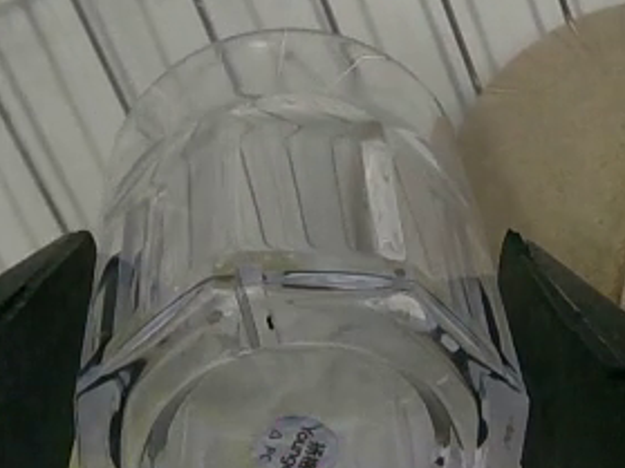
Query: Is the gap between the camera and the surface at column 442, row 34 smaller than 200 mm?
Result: No.
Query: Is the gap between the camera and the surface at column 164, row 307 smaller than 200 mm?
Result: Yes.
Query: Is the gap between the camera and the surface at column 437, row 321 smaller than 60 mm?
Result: No.
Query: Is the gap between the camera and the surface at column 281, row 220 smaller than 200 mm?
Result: Yes.
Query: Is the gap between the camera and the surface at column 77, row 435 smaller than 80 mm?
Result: No.
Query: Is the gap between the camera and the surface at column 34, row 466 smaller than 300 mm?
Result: Yes.
